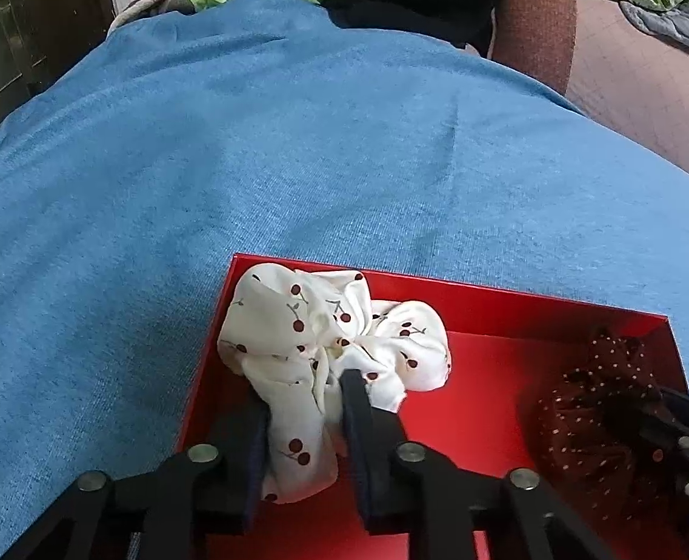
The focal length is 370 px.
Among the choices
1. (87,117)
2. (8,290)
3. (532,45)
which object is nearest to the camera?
(8,290)

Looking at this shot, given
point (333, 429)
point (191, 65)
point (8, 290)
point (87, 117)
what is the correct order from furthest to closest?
point (191, 65)
point (87, 117)
point (8, 290)
point (333, 429)

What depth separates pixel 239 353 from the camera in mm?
112

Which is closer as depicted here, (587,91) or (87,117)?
(87,117)

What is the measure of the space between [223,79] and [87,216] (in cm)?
19.0

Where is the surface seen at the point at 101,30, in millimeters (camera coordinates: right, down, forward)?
(-571, -619, 607)

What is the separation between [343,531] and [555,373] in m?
0.12

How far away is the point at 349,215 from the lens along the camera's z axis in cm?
20.8

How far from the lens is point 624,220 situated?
0.25m

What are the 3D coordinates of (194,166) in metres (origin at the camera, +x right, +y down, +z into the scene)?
(-0.095, -0.073, 0.217)

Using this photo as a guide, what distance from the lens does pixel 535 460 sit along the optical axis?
13.4 cm

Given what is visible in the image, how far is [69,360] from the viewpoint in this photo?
0.456ft

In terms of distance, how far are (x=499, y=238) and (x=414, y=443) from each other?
16.4 centimetres

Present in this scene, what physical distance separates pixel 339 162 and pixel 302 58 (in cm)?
17.6

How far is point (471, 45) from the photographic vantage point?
1.459 ft

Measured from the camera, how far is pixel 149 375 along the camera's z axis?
0.14 meters

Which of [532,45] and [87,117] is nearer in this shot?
[87,117]

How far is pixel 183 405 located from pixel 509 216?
218 mm

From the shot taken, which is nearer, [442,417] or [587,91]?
[442,417]

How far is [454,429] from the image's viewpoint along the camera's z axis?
0.14m

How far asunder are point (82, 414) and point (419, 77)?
1.271 ft

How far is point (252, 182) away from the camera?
213 mm

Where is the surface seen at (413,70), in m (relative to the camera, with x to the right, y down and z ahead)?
(0.077, -0.219, 0.342)
